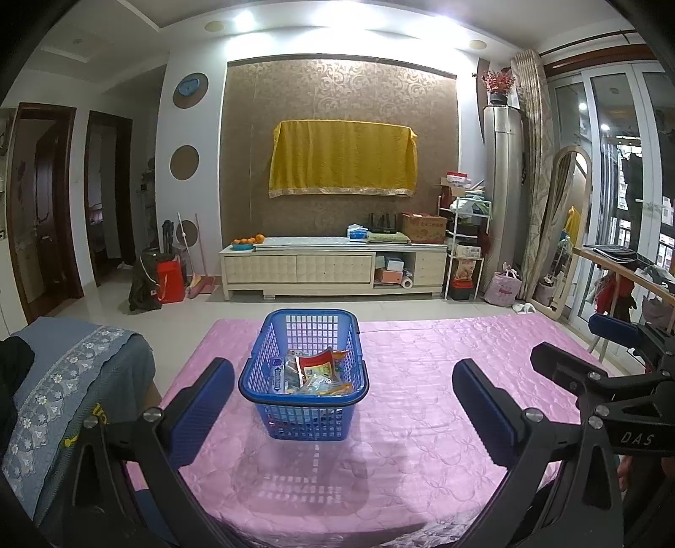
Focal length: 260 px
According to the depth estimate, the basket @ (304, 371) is 18.9 inches from the camera.
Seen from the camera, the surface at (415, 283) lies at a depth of 77.7 inches.
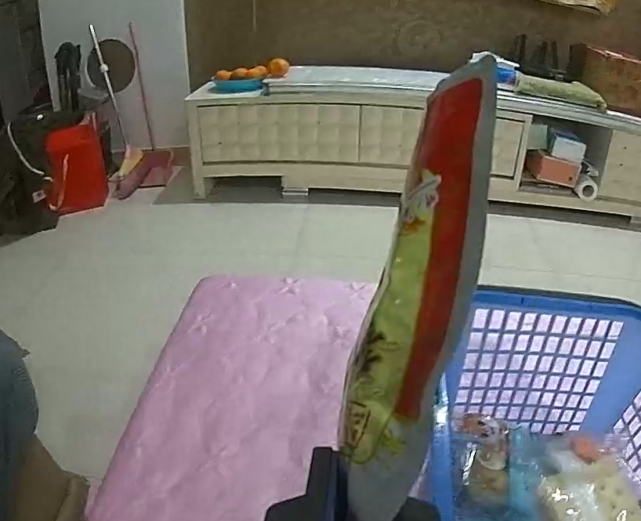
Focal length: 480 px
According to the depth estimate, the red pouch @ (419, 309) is 3.3 inches from the camera.
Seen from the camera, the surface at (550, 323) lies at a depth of 11.4 inches.
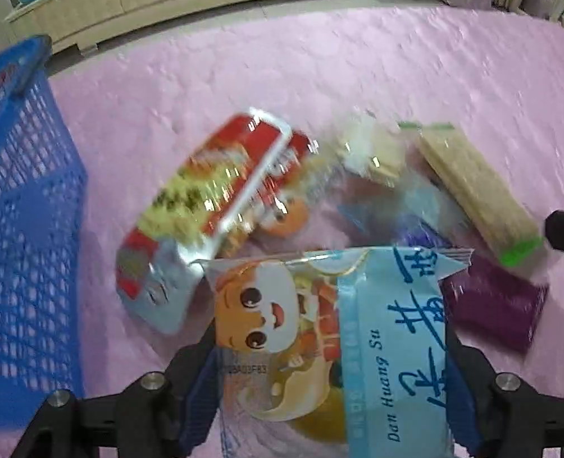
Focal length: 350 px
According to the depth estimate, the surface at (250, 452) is 3.4 inches from the camera.
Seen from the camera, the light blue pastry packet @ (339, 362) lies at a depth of 3.5 inches.
